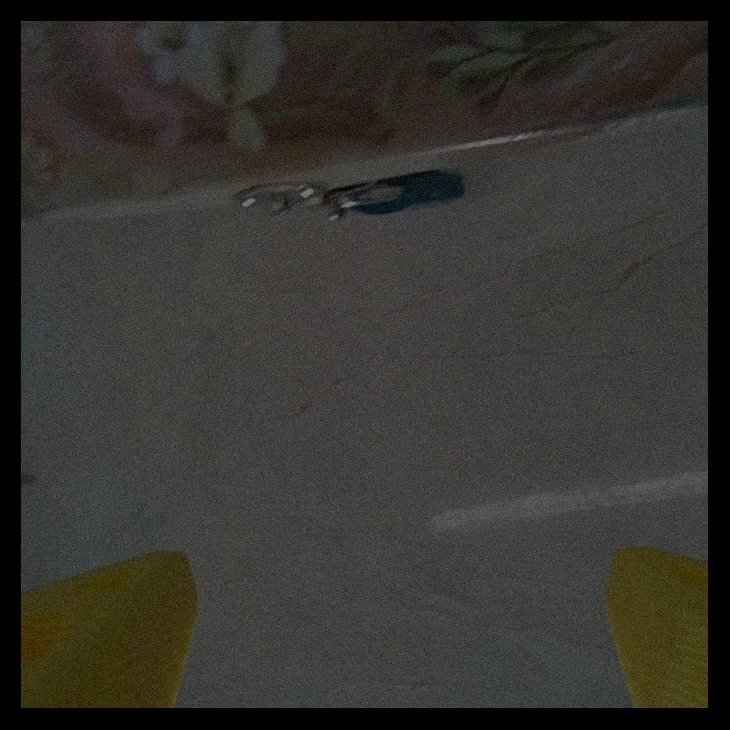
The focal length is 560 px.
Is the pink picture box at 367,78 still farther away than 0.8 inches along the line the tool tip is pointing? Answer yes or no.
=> yes
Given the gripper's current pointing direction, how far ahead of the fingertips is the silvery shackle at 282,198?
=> 2.2 inches
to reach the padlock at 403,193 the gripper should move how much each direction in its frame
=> 0.1 inches right, 1.9 inches up, 3.3 inches forward
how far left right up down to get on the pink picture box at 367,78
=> 0.2 inches left, 2.9 inches up
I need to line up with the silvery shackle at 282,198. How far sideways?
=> 1.0 inches left
